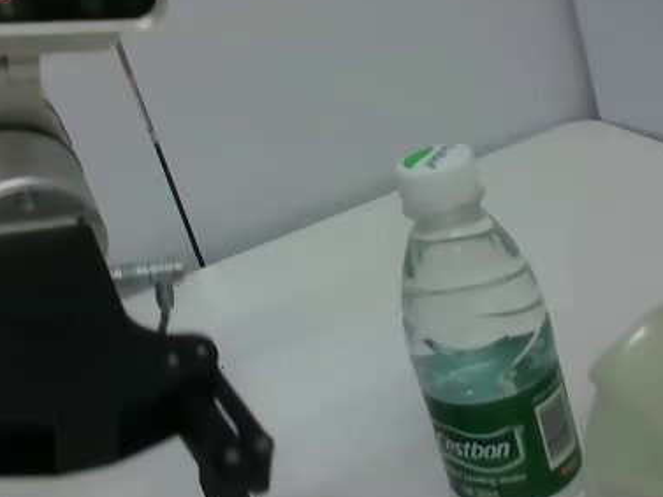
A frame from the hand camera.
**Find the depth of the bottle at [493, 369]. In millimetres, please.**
420

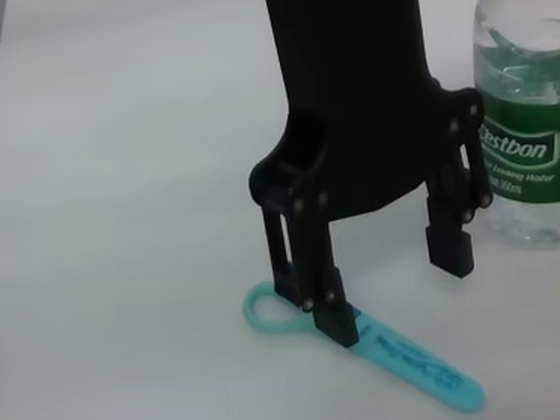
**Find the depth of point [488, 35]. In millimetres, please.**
392

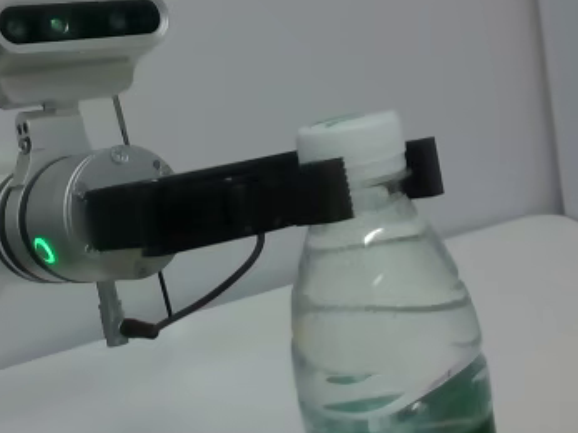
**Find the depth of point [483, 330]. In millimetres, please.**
725

